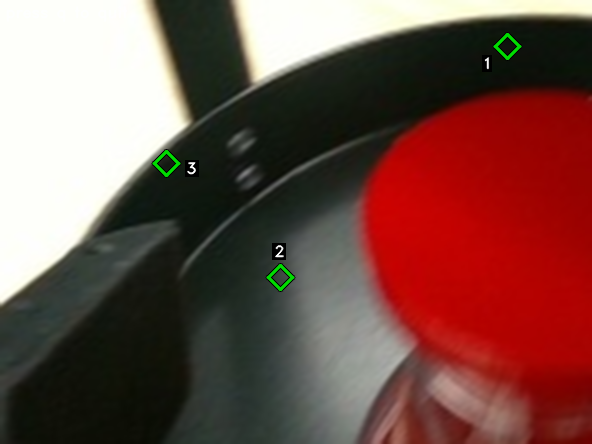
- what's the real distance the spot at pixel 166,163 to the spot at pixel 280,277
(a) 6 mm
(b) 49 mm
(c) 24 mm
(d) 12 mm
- b
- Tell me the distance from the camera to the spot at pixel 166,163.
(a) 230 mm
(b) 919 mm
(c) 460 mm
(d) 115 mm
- a
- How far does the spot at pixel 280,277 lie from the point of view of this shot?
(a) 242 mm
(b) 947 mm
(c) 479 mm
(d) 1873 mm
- a
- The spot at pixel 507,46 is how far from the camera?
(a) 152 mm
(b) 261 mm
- b
